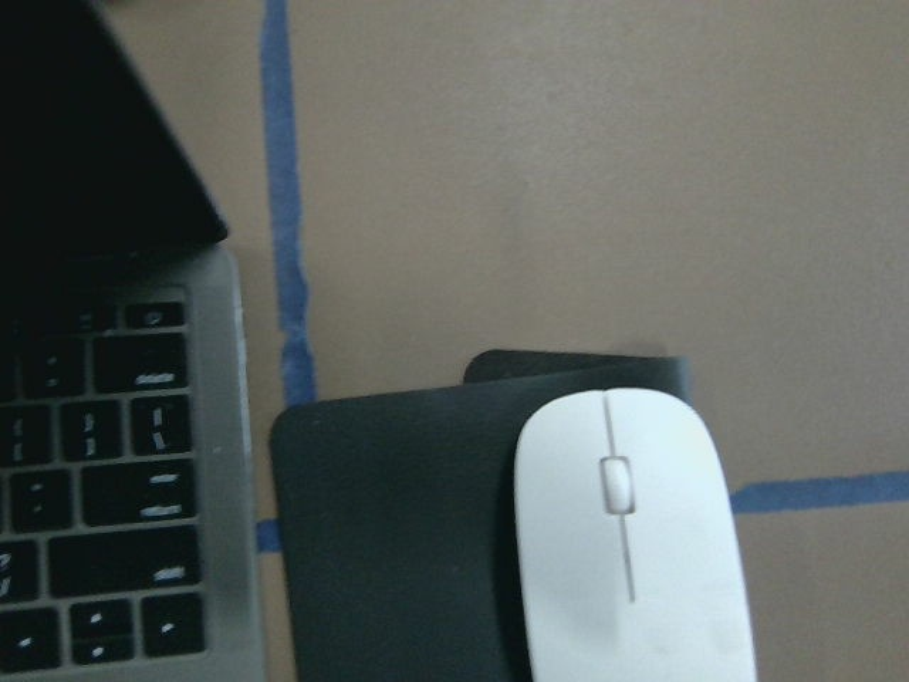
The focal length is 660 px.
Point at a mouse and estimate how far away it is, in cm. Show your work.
Pixel: (629, 561)
Endpoints: (518, 553), (734, 529)
Size in pixels = sqrt((734 - 518)**2 + (553 - 529)**2) = 217 px
Actual size ~ 6.2 cm
Depth = focal length * actual size / size in pixels = 660 * 6.2 / 217 = 18.9 cm
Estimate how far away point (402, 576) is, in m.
0.196
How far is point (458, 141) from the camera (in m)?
0.218
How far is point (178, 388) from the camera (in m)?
0.191
